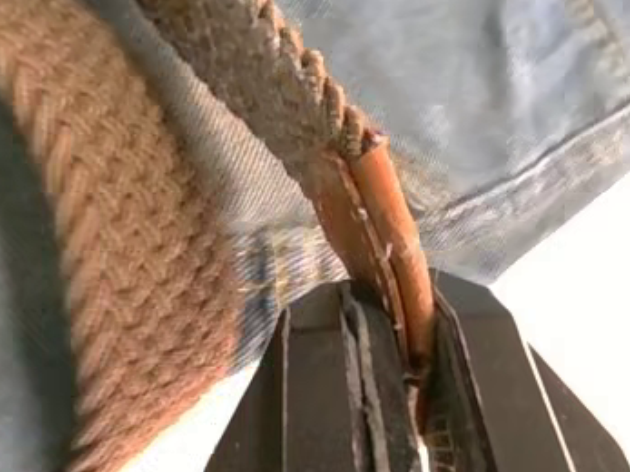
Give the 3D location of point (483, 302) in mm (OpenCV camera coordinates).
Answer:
(19, 7, 79)

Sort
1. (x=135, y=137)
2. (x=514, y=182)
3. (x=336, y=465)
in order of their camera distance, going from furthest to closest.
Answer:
(x=514, y=182)
(x=135, y=137)
(x=336, y=465)

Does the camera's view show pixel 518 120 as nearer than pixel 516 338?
No

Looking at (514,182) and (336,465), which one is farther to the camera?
(514,182)

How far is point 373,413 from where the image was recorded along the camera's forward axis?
6.8cm

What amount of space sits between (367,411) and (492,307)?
0.02 m

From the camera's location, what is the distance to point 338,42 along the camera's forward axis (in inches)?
7.84

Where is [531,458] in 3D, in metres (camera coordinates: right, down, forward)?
(0.019, 0.019, 0.061)

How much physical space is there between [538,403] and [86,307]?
0.07 m

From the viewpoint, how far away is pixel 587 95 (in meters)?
0.26

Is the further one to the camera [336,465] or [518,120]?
[518,120]

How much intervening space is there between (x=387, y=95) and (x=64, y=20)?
0.330 ft

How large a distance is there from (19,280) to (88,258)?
12mm

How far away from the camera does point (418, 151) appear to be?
20.1 centimetres

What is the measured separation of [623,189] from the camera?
26.6cm

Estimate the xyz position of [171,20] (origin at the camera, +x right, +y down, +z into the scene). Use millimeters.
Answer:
(-22, -34, 114)

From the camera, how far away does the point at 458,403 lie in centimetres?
6.9

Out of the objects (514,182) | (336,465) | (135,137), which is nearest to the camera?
(336,465)

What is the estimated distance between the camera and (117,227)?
0.11 meters

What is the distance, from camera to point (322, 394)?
6.7cm

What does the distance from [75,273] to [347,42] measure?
12.0 cm

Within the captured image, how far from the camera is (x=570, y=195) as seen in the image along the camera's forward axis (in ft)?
0.78

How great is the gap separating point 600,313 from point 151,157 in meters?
0.17
